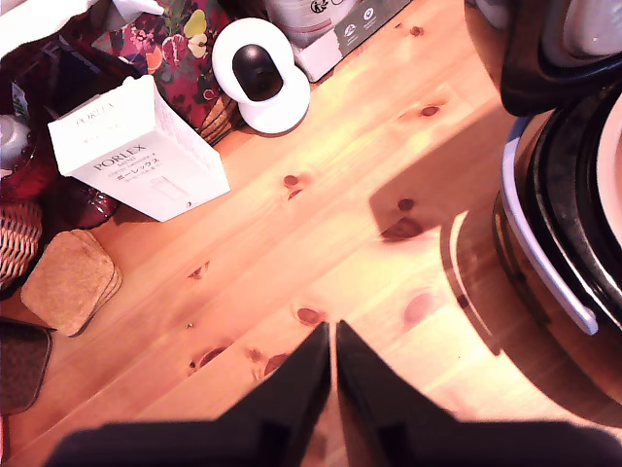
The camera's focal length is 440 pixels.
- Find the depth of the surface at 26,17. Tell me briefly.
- The z-distance from the camera to the surface at 26,17 is 279 mm.
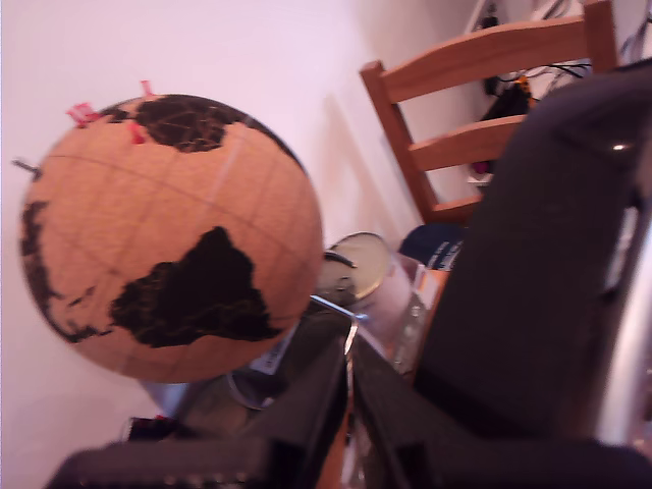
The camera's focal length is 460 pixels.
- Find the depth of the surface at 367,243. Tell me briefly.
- The z-distance from the camera to the surface at 367,243 is 542 mm.
